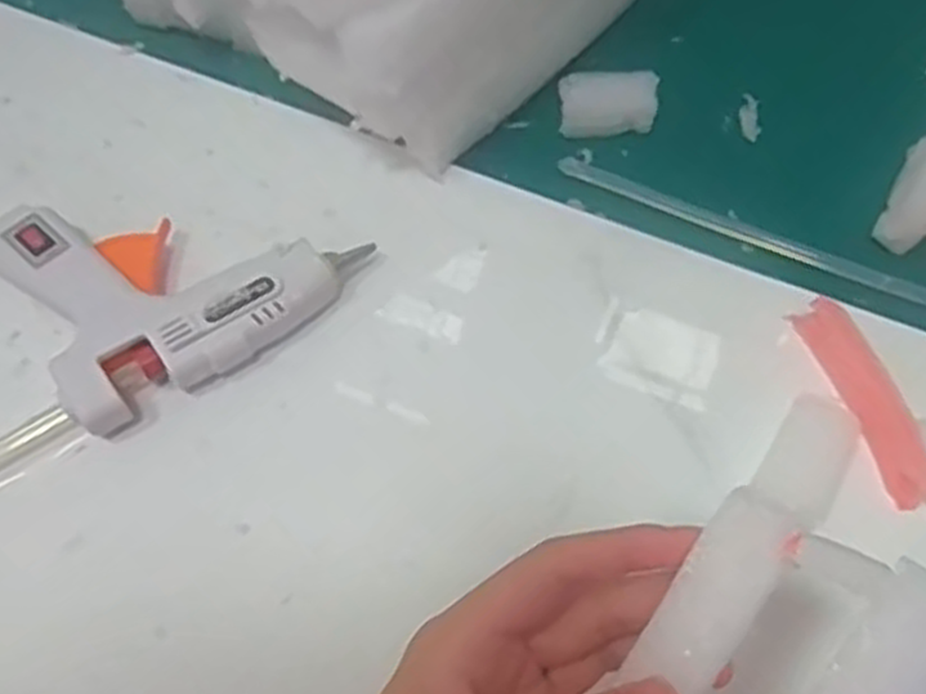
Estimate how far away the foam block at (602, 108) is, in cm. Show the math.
Edges: (559, 105), (658, 102)
Physical size ≈ 5.0 cm
Apparent size = √((658 - 559)² + (105 - 102)²) = 99 px
Focal length ≈ 940 px
Distance from the camera = focal length · physical size / apparent size = 940 · 5.0 / 99 = 47.5 cm
